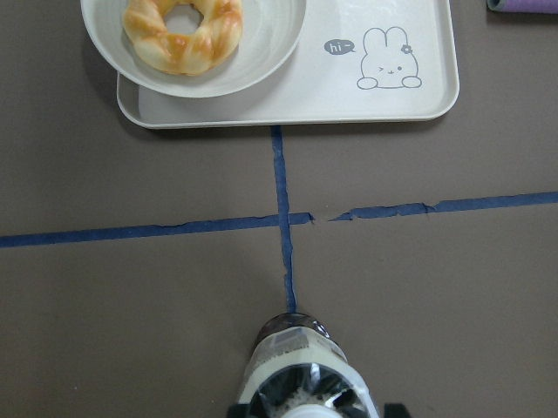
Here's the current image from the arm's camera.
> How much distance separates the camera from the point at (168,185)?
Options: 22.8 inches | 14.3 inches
14.3 inches
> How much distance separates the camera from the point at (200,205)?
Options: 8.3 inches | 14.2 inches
14.2 inches
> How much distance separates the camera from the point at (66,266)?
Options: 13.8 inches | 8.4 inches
13.8 inches
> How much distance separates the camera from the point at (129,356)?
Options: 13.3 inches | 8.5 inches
13.3 inches
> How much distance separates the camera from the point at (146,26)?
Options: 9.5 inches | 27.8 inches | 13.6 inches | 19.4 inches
13.6 inches
